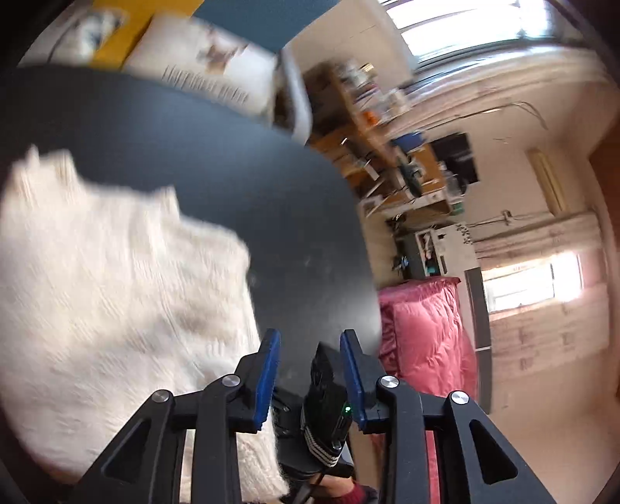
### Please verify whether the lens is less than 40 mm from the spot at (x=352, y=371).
No.

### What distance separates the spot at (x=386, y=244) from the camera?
2295 mm.

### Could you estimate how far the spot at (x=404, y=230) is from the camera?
2621 mm.

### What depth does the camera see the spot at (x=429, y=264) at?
2437 mm.

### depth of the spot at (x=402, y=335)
834 mm.

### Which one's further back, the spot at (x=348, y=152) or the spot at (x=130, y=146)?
The spot at (x=348, y=152).

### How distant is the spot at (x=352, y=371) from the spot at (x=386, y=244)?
2354 mm.

